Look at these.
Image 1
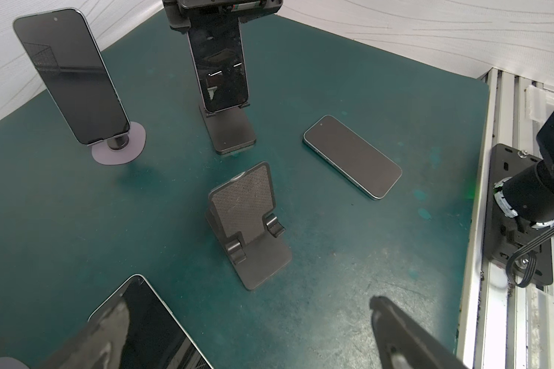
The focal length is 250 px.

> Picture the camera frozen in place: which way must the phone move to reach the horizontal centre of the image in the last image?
right
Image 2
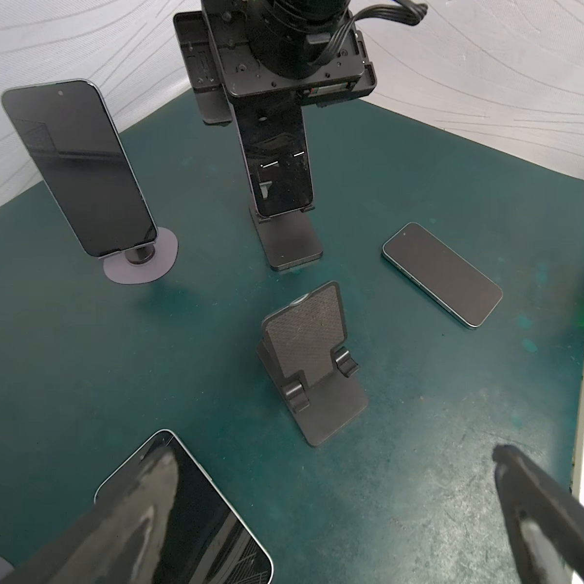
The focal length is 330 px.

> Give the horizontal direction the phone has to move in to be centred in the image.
left
